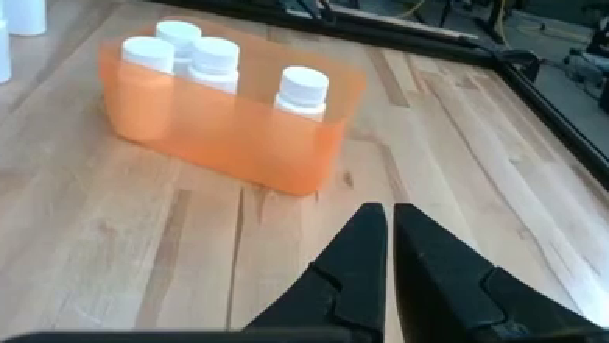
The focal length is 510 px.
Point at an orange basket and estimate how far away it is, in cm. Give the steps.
Location: (220, 130)
Edge pixels: (99, 56), (341, 137)
Size in pixels = sqrt((341 - 99)**2 + (137 - 56)**2) = 255 px
Physical size ~ 17.9 cm
Distance from the camera = focal length * physical size / size in pixels = 510 * 17.9 / 255 = 35.8 cm
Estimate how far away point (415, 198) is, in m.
0.41
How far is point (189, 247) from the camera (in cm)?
30.4
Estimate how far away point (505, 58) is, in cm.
77.3
